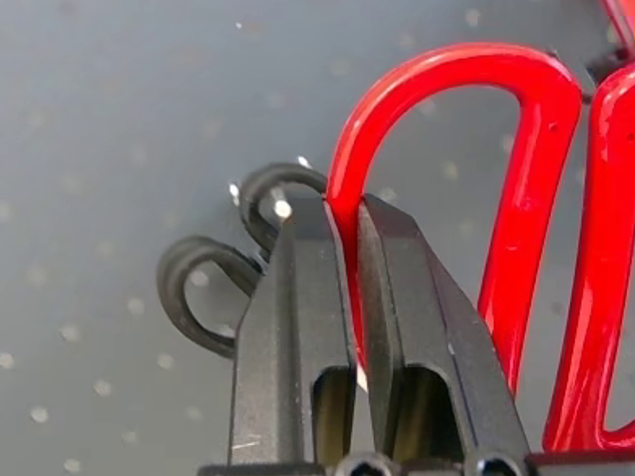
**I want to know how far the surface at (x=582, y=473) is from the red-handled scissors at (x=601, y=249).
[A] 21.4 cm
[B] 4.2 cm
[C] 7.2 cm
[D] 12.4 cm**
[C]

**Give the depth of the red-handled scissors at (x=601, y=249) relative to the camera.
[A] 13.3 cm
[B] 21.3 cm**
[A]

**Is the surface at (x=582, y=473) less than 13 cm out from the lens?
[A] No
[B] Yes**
[B]

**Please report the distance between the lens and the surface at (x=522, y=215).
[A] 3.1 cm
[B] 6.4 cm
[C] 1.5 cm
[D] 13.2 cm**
[D]

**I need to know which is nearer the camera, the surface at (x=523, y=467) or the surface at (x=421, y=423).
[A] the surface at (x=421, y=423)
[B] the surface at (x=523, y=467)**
[B]

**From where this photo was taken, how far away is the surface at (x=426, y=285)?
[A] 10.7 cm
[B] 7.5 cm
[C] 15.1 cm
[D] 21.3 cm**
[A]

